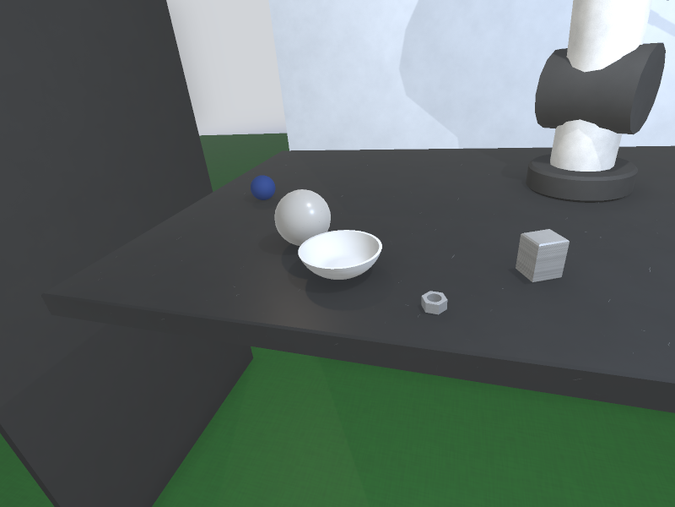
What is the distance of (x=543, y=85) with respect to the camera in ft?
1.657

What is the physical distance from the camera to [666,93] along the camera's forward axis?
729 millimetres

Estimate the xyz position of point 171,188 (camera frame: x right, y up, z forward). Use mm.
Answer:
(-398, 155, 924)

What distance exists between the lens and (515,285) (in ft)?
1.176

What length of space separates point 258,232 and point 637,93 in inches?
18.99

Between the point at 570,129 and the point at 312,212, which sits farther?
the point at 570,129

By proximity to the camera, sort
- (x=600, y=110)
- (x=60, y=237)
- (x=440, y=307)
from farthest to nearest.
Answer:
1. (x=60, y=237)
2. (x=600, y=110)
3. (x=440, y=307)

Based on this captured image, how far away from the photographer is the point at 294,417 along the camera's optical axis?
1126mm

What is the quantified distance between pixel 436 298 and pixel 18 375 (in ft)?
2.250

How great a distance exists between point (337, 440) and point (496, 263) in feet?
2.753

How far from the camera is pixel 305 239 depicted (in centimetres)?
43.9

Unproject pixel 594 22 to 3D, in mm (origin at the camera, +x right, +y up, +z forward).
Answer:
(294, 264, 440)

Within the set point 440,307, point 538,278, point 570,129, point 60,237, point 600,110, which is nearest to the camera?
point 440,307

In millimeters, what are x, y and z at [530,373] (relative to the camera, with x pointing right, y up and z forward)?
(140, -87, 279)

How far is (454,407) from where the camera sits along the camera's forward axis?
1112 mm

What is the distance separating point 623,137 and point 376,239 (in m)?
0.693

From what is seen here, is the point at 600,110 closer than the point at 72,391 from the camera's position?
Yes

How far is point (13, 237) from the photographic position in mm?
602

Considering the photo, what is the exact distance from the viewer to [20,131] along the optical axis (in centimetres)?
60.2

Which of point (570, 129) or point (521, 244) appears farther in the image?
point (570, 129)

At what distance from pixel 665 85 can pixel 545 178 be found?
43.7 cm

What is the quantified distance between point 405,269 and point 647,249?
9.78 inches

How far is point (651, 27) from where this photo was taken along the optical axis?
0.691 metres
